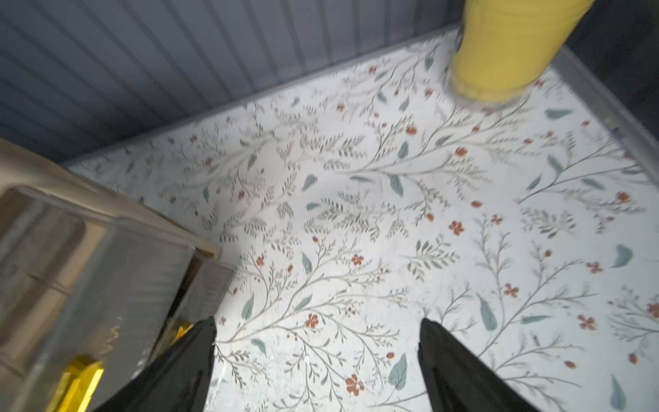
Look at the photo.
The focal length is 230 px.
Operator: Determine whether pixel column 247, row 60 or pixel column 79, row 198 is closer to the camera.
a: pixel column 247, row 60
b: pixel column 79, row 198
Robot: b
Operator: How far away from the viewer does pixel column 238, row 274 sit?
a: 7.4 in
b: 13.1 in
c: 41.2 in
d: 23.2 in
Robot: b
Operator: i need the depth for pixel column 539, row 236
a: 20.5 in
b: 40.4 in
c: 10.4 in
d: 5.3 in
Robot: c
